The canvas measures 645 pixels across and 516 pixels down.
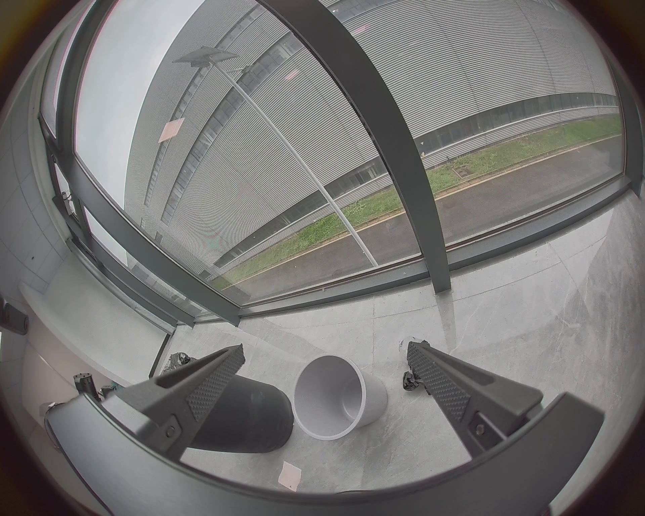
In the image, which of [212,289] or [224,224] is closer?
[224,224]

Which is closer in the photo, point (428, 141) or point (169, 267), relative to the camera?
point (428, 141)

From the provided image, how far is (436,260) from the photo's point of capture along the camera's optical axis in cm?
46.1

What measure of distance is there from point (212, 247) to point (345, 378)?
0.87 m

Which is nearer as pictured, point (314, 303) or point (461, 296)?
point (461, 296)

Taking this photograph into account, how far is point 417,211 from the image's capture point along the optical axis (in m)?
0.37

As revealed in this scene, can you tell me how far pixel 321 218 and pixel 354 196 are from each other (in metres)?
0.14

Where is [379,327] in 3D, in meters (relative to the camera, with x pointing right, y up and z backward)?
(0.225, -0.269, -0.646)

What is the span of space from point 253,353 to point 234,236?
738mm

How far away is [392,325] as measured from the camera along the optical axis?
0.62 metres

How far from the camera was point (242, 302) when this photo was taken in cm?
129.4

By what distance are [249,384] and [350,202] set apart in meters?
0.75

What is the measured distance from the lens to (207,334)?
1622mm

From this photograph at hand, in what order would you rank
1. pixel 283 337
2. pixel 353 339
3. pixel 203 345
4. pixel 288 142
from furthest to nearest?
1. pixel 203 345
2. pixel 283 337
3. pixel 353 339
4. pixel 288 142

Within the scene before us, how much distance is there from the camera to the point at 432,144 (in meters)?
0.37

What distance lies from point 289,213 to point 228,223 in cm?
29.7

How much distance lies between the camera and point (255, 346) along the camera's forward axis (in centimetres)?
102.2

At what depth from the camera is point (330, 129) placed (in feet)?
1.28

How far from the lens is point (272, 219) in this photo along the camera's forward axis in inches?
25.24

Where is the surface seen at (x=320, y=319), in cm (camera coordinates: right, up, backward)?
(-1.3, -30.4, -85.6)

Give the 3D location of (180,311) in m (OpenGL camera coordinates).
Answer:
(-2.060, -0.758, -2.049)

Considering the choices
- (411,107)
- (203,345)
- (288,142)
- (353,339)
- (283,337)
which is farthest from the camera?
(203,345)

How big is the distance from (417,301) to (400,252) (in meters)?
0.20
